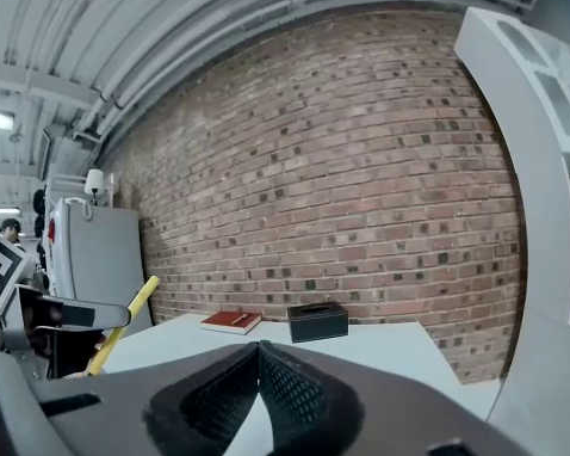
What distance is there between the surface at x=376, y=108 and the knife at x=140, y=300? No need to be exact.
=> Roughly 0.97 m.
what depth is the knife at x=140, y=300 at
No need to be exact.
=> Roughly 0.17 m.
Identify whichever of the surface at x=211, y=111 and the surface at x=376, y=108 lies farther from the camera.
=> The surface at x=211, y=111.
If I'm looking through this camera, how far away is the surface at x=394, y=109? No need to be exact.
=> Roughly 0.66 m.
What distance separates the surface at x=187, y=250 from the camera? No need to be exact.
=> Roughly 0.95 m.
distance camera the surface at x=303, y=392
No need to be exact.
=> Roughly 0.06 m.
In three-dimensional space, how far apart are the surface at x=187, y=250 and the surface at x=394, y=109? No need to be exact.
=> Roughly 1.24 m.
